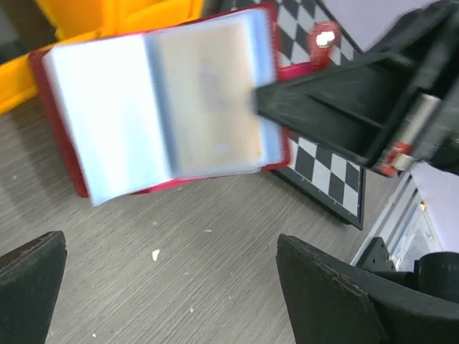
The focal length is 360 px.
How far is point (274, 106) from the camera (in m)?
0.222
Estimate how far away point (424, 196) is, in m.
0.683
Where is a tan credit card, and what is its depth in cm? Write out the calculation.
Position in the image: (204, 50)
Endpoints: (200, 23), (221, 173)
Span in pixels = sqrt((221 - 200)^2 + (173 - 23)^2) = 151 px
Actual span ≈ 9.3 cm
Depth = focal length * actual span / span in pixels = 360 * 9.3 / 151 = 22.2 cm
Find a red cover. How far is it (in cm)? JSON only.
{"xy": [66, 150], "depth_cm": 23.6}
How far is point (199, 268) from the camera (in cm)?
34.1
